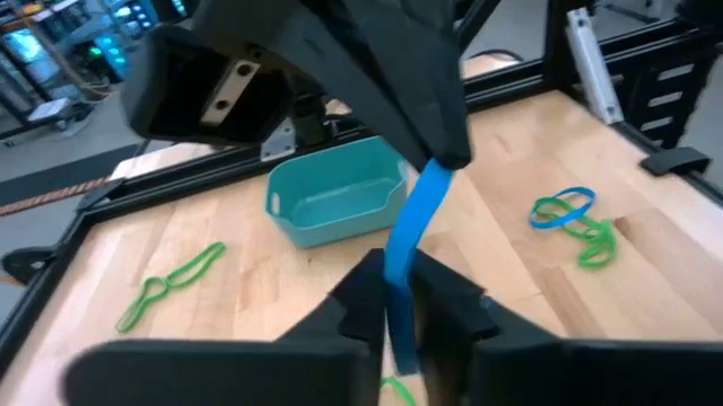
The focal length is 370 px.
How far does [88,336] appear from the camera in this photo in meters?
0.388

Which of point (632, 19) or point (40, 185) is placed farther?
point (40, 185)

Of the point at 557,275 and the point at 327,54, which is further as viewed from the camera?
the point at 557,275

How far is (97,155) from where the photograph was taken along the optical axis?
9.657 ft

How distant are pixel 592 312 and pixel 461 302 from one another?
0.275 metres

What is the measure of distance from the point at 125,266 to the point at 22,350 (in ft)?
0.410

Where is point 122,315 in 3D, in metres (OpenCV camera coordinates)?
(-0.267, 0.120, 0.400)

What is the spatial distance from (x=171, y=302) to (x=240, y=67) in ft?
1.135

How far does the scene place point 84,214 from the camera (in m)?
0.539

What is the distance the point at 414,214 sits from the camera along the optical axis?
0.085 metres

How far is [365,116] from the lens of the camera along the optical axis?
0.090m

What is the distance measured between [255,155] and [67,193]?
2815 millimetres

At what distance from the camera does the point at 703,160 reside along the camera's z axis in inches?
14.32

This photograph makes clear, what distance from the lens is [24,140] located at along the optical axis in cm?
365.0

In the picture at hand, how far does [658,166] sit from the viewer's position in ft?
1.216

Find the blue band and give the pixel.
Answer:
(394, 321)

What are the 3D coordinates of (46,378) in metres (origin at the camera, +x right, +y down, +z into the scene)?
(-0.317, 0.171, 0.362)

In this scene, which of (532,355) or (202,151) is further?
(202,151)
